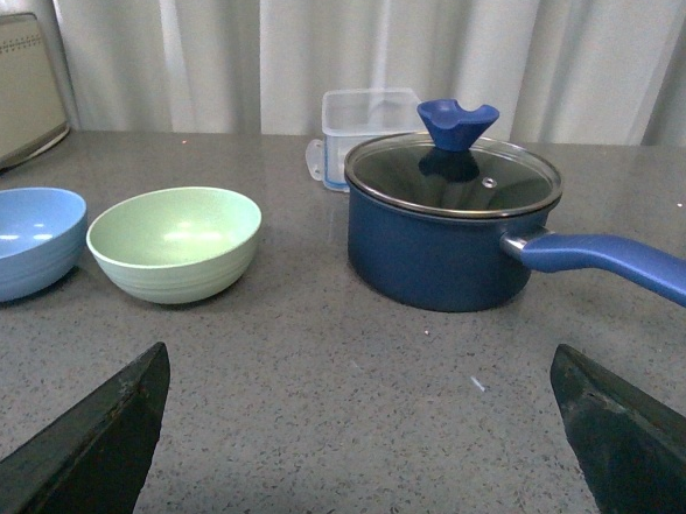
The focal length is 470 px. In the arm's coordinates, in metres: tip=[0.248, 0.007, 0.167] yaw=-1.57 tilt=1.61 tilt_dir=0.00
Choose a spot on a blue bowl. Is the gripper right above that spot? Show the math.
Blue bowl: at (11, 243)
Where the gripper would land: below the image
Gap right in the image ≈ -0.285 m
Gap up in the image ≈ 0.293 m
Image right, in the arm's axes = (cos(yaw), sin(yaw)) = (cos(-1.57), sin(-1.57)) = (0.001, -1.000)
Image up, in the arm's axes = (-sin(yaw), cos(yaw)) = (1.000, 0.001)
Move = gap right · image right + gap up · image up = -0.285 · (0.001, -1.000) + 0.293 · (1.000, 0.001) = (0.293, 0.285) m
Goal = tip + move = (0.248, 0.007) + (0.293, 0.285) = (0.541, 0.292) m
Length of the move = √(0.293² + 0.285²) = 0.409 m
Lined up (within 0.02 m)? 0.409 ≥ 0.02, so no
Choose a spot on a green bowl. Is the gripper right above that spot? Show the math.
Green bowl: at (176, 245)
Where the gripper would land: below the image
Gap right in the image ≈ -0.135 m
Gap up in the image ≈ 0.294 m
Image right, in the arm's axes = (cos(yaw), sin(yaw)) = (cos(-1.57), sin(-1.57)) = (0.001, -1.000)
Image up, in the arm's axes = (-sin(yaw), cos(yaw)) = (1.000, 0.001)
Move = gap right · image right + gap up · image up = -0.135 · (0.001, -1.000) + 0.294 · (1.000, 0.001) = (0.294, 0.135) m
Goal = tip + move = (0.248, 0.007) + (0.294, 0.135) = (0.542, 0.142) m
Length of the move = √(0.294² + 0.135²) = 0.324 m
Lined up (within 0.02 m)? 0.324 ≥ 0.02, so no
